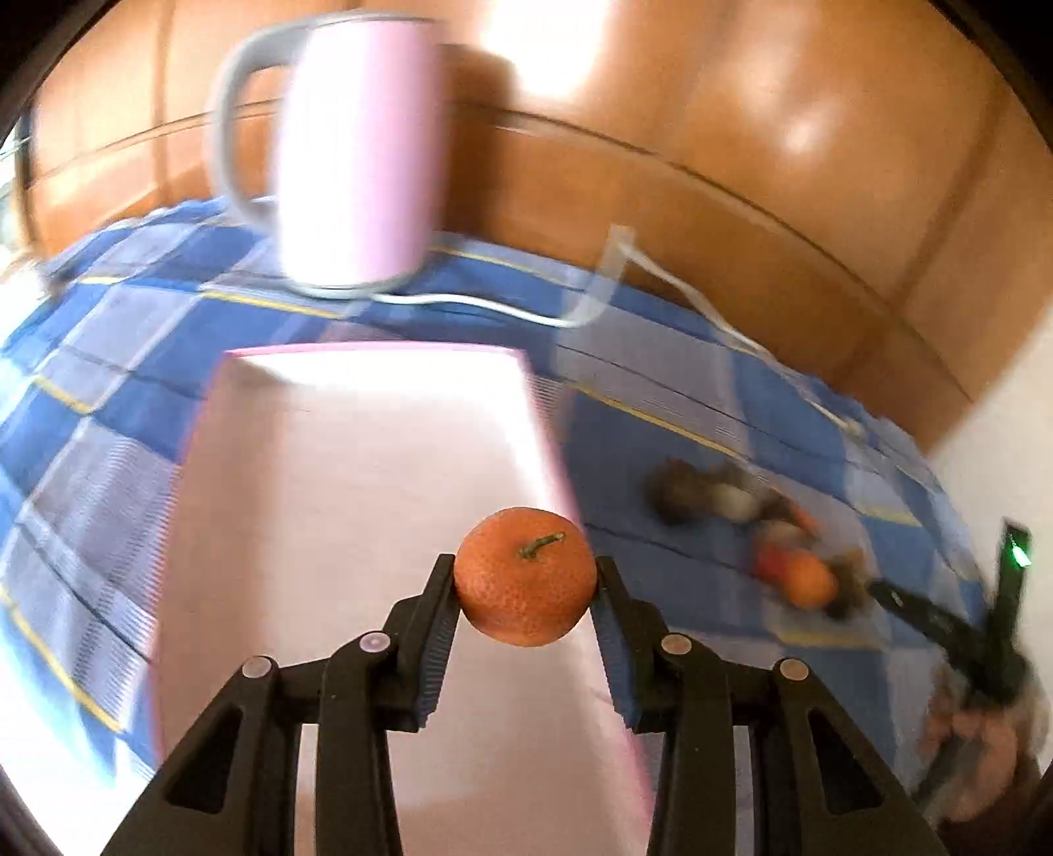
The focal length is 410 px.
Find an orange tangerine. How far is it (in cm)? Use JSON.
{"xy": [524, 575], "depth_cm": 9.6}
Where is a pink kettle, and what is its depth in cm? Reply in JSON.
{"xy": [355, 151], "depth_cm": 19.9}
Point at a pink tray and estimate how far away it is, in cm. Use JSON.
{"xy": [341, 500], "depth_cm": 18.7}
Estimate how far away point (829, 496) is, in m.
0.315
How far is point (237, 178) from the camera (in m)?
0.187
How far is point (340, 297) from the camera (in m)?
0.282
